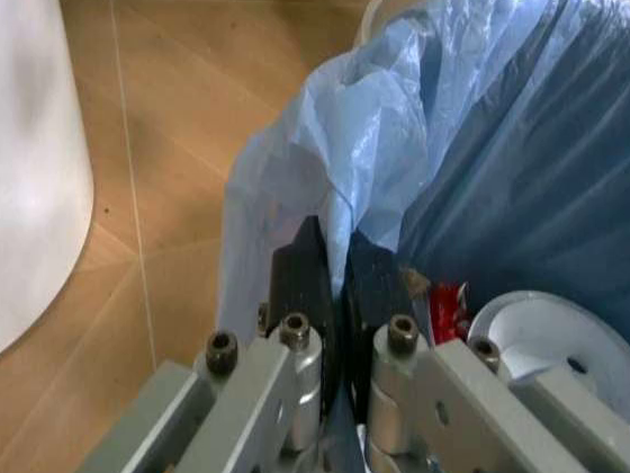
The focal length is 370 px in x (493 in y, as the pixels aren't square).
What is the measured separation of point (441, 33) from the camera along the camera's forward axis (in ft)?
0.439

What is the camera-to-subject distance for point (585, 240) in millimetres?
215

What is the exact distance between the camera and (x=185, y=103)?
1.797 ft

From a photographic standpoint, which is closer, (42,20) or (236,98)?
(42,20)

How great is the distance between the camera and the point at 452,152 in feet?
0.662

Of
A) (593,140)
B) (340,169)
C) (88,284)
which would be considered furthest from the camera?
(88,284)

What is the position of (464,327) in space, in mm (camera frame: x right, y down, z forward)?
(104, 48, 259)

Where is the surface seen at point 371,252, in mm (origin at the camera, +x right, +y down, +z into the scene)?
(17, 4, 113)

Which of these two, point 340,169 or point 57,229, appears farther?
point 57,229

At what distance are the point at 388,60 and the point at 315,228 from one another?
5.0cm

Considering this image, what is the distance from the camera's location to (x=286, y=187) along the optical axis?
0.134m

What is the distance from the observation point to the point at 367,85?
4.59 inches

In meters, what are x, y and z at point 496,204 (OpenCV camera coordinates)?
(0.109, -0.014, 0.223)

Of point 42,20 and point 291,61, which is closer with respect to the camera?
point 42,20

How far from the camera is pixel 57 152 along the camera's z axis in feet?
1.043

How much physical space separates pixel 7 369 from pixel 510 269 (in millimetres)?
450

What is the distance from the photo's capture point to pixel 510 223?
22.9 centimetres

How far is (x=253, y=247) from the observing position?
15.3cm

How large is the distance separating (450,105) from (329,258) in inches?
3.26

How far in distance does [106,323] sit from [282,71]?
0.423 m

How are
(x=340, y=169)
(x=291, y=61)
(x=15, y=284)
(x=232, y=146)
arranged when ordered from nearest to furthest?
(x=340, y=169) < (x=15, y=284) < (x=232, y=146) < (x=291, y=61)

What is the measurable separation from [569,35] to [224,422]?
0.180 meters

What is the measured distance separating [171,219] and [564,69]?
16.57 inches
